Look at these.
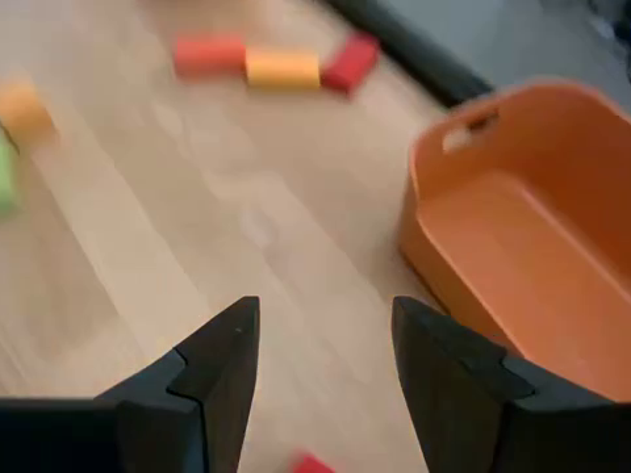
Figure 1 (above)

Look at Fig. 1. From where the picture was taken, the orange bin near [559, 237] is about 0.296 m away.
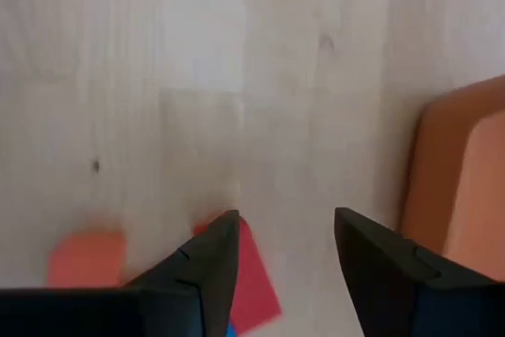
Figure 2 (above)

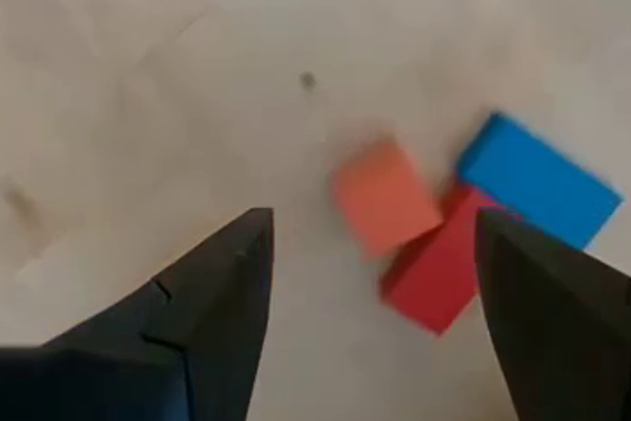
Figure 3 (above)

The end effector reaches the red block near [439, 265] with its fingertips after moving 0.037 m right, 0.076 m down and 0.101 m forward.
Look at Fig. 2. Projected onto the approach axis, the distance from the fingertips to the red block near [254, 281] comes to 0.041 m.
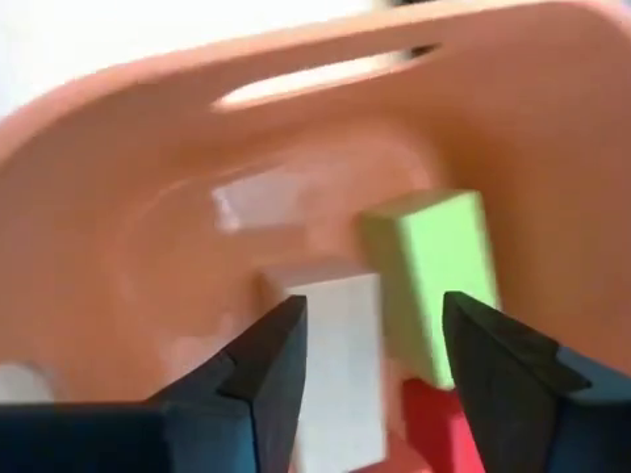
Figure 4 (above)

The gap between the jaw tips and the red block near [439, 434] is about 0.068 m.
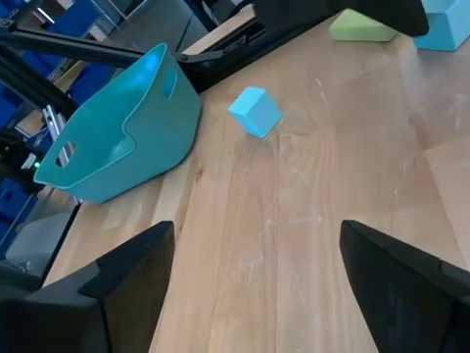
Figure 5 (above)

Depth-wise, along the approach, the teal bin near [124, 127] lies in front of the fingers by 0.191 m.
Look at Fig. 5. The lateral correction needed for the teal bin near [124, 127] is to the left.
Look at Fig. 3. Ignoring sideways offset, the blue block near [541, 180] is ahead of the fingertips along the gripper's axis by 0.106 m.
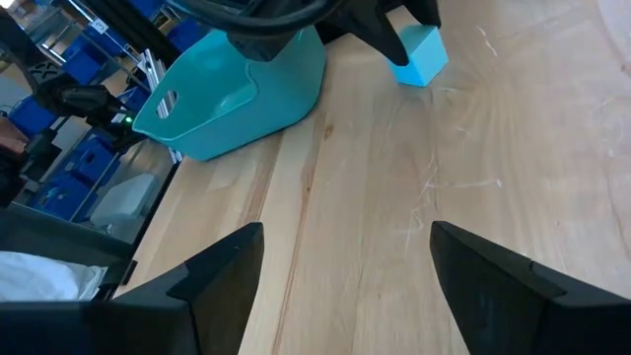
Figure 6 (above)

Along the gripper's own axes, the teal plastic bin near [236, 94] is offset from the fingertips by 0.118 m left, 0.011 m up and 0.344 m forward.
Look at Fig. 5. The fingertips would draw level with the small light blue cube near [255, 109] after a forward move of 0.171 m.
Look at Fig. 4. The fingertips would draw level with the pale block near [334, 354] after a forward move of 0.009 m.
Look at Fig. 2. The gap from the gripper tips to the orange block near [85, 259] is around 0.097 m.
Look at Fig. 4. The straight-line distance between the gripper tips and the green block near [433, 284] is 0.031 m.
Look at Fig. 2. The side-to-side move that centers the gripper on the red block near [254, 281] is 0.010 m left.
